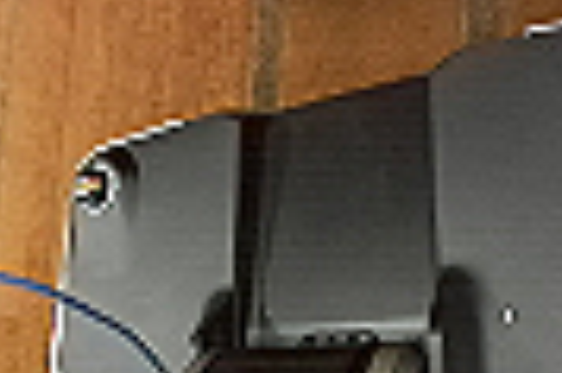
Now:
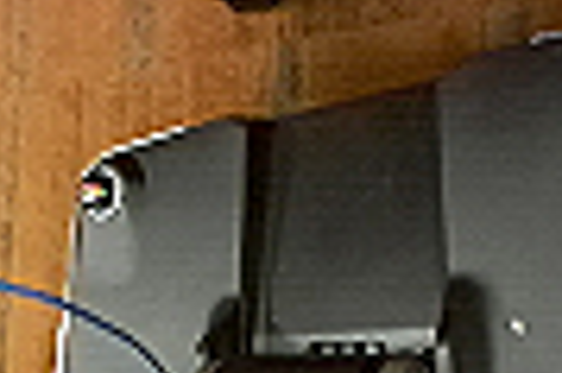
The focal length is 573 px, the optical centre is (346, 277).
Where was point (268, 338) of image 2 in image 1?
[261, 332]
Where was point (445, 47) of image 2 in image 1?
[435, 41]
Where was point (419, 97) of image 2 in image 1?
[412, 91]
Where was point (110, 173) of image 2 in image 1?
[104, 167]
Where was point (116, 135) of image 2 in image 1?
[112, 130]
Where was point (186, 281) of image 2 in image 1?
[180, 274]
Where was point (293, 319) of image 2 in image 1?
[287, 312]
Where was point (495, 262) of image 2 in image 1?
[487, 253]
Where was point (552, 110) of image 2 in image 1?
[543, 102]
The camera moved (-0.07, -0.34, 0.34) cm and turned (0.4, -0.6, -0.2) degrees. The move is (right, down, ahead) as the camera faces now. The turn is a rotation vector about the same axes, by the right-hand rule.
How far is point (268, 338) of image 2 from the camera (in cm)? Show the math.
In image 1: (261, 332)
Lens distortion: small
With the camera's turn undone = (261, 332) rotated by (-0.4, 0.6, 0.2) degrees = (267, 336)
Disparity in y = 336 − 338 = -2 px, too small to triangulate
Depth ≈ 51.3 cm
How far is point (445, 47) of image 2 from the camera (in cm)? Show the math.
In image 1: (435, 41)
Lens distortion: small
With the camera's turn undone = (435, 41) rotated by (-0.4, 0.6, 0.2) degrees = (442, 46)
Disparity in x = 442 − 445 = -3 px, too small to triangulate
Depth ≈ 74.0 cm
